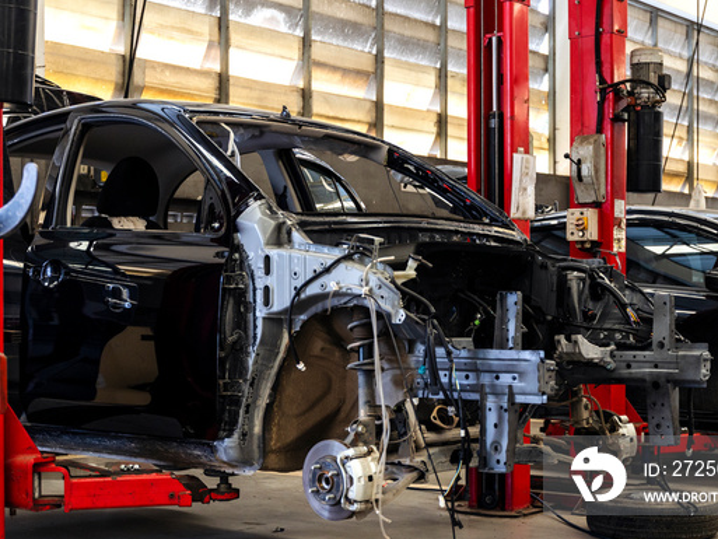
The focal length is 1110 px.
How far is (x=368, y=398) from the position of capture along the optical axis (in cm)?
377

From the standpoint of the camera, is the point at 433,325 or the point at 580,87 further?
the point at 580,87

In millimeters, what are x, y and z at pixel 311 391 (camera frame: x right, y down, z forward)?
(-178, 454, 4148)

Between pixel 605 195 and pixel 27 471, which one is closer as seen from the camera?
pixel 27 471

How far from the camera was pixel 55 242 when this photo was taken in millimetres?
4396

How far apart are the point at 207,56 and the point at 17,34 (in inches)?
291

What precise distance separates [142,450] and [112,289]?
622 mm

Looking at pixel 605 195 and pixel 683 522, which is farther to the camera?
pixel 605 195

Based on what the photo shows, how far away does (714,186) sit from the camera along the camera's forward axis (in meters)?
18.8

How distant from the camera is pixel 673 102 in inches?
712

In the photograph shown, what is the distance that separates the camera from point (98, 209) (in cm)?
442

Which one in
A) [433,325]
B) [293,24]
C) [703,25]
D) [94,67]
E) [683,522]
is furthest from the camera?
[703,25]

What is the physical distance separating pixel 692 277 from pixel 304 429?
3.32 m

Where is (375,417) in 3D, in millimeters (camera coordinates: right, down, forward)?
(56, 500, 3756)

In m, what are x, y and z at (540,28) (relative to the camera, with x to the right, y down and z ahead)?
(2.45, -3.25, 15.13)

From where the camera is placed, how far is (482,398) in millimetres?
3773

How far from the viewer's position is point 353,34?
1239cm

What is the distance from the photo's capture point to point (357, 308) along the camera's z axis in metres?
3.76

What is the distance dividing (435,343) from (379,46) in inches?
367

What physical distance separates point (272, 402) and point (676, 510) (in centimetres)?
240

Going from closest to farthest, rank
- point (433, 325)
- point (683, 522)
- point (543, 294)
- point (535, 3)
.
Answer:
point (433, 325) → point (543, 294) → point (683, 522) → point (535, 3)

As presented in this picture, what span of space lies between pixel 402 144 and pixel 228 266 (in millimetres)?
9116

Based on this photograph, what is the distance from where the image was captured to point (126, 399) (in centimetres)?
420
